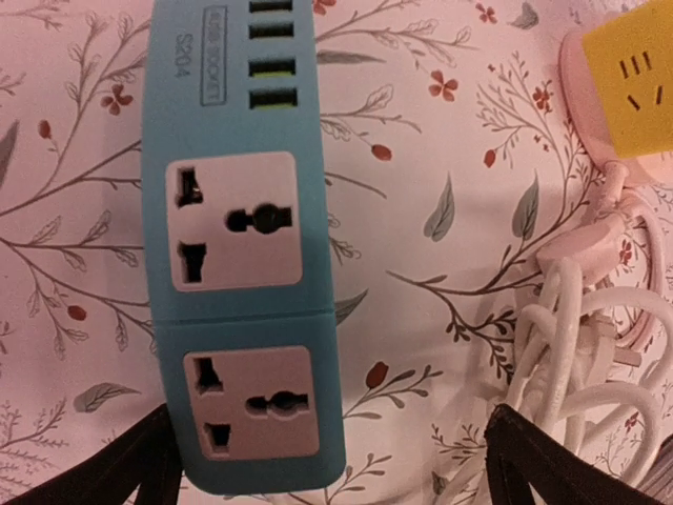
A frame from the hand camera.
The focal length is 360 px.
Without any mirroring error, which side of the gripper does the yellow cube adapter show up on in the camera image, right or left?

right

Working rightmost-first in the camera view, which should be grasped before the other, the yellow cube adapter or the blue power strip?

the yellow cube adapter

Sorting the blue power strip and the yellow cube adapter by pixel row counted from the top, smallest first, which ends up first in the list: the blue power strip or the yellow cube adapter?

the yellow cube adapter

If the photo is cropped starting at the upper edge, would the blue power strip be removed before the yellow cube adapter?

no

